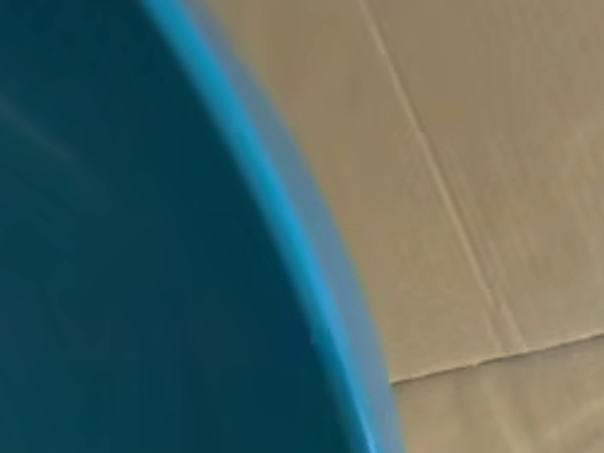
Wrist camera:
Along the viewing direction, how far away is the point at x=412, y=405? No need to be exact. 0.42 m
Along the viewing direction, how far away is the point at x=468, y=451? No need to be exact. 0.42 m
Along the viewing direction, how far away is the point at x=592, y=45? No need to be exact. 0.32 m
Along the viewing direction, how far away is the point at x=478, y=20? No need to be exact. 0.34 m
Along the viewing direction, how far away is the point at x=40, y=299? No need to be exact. 0.14 m
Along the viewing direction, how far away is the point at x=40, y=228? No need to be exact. 0.14 m
